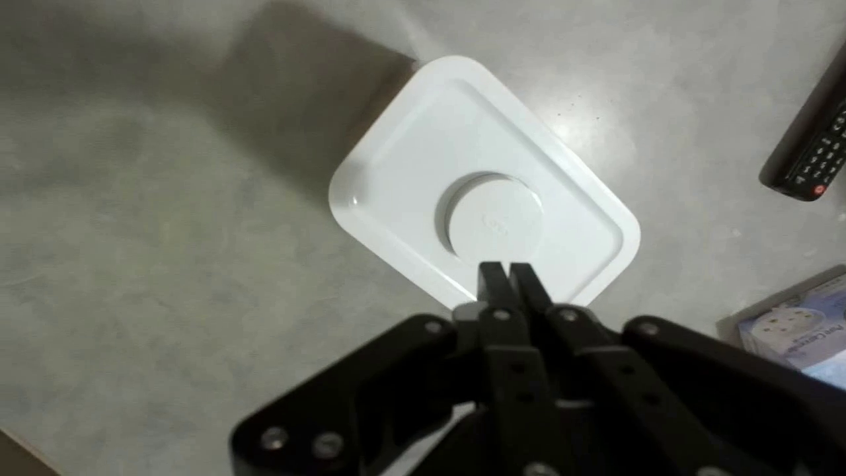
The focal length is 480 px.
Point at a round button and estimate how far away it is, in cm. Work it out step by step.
Position in the image: (494, 215)
Opposite edges: (446, 222), (542, 214)
Apparent span = √((542 - 446)² + (222 - 214)²) = 96 px
Actual span ≈ 5.1 cm
Depth = focal length × actual span / apparent span = 480 × 5.1 / 96 = 25.5 cm
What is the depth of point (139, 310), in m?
0.426
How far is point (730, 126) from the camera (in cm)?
42.9
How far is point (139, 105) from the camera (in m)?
0.362
